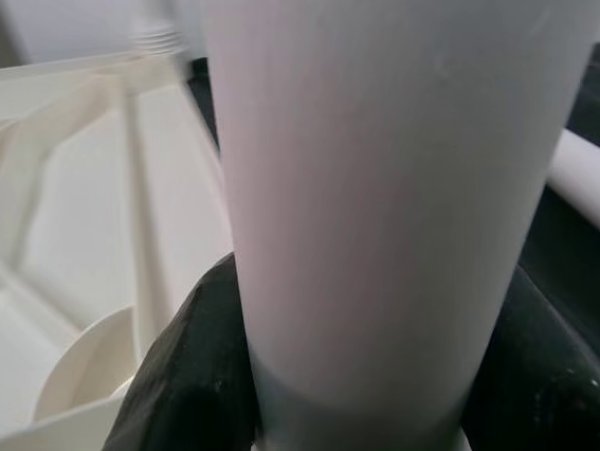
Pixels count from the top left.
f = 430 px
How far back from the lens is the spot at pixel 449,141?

4.8 centimeters

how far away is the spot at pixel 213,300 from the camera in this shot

6.7 centimeters

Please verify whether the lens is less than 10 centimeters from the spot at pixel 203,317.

yes

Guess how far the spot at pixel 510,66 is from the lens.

4.5 centimeters

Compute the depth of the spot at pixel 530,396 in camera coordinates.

5.7 centimeters

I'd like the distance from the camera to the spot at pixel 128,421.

5.7 centimeters

